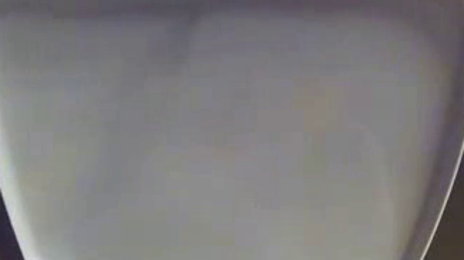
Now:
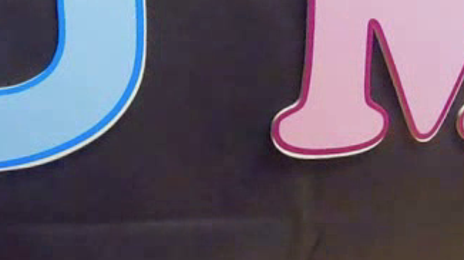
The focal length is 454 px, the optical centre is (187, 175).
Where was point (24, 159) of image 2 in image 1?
hidden
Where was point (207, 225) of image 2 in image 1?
hidden
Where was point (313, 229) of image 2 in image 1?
hidden
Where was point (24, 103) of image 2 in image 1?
hidden
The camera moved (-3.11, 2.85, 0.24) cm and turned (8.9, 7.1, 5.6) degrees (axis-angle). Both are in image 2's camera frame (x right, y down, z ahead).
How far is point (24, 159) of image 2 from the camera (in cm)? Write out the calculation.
Same point in image 1: hidden, so can't triangulate
Estimated depth ≈ 36.5 cm
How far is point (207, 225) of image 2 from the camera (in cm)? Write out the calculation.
Same point in image 1: hidden, so can't triangulate
Estimated depth ≈ 42.1 cm
